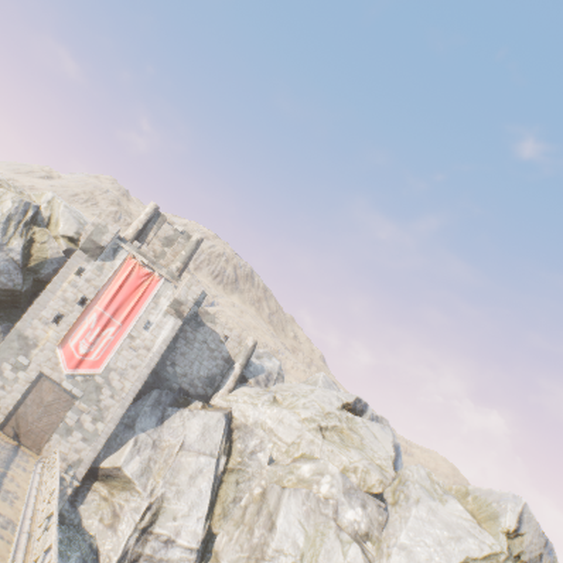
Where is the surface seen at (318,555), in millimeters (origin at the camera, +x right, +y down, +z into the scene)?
(1693, 14275, 25926)

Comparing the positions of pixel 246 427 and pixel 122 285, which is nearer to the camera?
pixel 122 285

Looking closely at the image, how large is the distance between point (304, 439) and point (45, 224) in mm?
24674

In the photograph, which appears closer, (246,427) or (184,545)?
(184,545)

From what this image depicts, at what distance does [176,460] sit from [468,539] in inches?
674

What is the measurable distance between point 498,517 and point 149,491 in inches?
788

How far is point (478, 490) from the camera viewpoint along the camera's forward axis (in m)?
30.3

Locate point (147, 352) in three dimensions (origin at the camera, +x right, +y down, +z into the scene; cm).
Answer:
(-942, 491, 3102)

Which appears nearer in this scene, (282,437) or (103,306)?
(103,306)

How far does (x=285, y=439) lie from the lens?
3335cm

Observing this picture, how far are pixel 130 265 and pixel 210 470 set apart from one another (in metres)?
14.6

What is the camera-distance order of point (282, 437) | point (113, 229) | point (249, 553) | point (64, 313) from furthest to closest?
point (282, 437), point (113, 229), point (64, 313), point (249, 553)

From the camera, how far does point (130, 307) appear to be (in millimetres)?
30740

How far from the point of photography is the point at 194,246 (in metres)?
38.7

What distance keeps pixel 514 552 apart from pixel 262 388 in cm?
1780

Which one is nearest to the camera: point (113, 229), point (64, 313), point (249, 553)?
point (249, 553)

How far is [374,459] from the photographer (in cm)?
3378

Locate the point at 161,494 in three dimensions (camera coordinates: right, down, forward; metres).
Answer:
(-7.69, 13.22, 29.01)

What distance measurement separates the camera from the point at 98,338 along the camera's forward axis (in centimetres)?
2955

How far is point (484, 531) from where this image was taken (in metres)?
27.2

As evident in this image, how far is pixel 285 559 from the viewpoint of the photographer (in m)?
25.9

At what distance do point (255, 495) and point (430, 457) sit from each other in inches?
2451

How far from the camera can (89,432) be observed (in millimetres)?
28672
